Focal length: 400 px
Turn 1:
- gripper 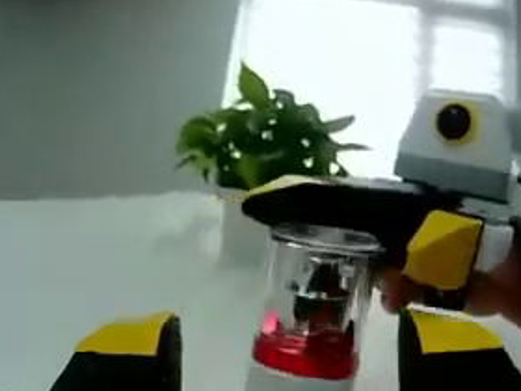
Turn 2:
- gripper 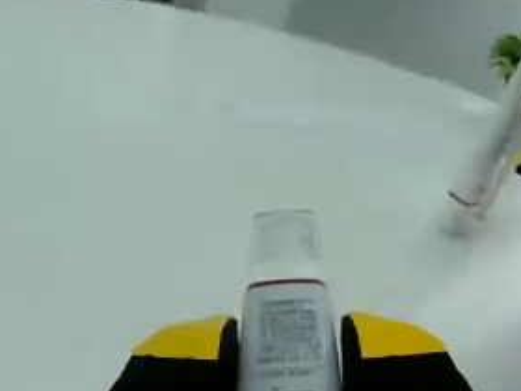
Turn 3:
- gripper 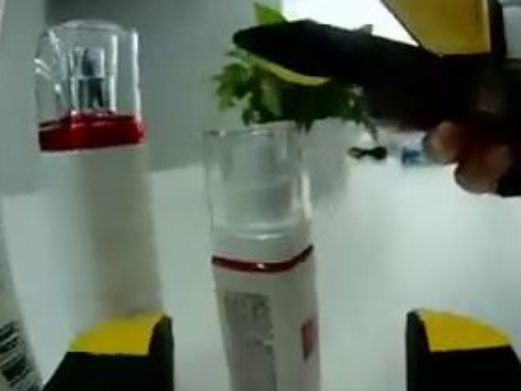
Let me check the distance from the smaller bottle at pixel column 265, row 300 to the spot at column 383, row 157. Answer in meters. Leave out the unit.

1.12

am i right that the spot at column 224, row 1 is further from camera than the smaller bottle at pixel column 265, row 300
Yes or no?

Yes.

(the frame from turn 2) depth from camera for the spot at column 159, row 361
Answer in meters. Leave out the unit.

0.09

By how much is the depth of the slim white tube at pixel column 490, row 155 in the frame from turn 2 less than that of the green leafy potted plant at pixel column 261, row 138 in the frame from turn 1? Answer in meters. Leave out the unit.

0.46

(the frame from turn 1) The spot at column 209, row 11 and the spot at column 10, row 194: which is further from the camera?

spot at column 10, row 194

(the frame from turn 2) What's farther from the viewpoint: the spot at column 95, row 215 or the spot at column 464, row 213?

spot at column 464, row 213

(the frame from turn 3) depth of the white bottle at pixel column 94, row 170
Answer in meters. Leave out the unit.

0.13

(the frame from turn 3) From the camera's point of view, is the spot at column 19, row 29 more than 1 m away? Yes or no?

Yes.

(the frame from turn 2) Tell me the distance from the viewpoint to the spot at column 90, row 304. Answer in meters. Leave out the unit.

0.17

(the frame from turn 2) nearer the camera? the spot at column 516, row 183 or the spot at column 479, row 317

spot at column 479, row 317

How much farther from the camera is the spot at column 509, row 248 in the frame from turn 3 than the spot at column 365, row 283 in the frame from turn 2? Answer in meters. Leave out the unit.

0.06

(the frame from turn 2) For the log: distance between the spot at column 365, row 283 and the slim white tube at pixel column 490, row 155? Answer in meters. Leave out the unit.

0.16

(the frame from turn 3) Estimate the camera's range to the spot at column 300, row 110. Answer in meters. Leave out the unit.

0.69

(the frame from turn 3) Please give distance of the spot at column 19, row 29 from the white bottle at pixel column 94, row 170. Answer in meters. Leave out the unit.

2.75

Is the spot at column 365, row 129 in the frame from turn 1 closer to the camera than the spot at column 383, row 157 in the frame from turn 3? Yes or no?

No.

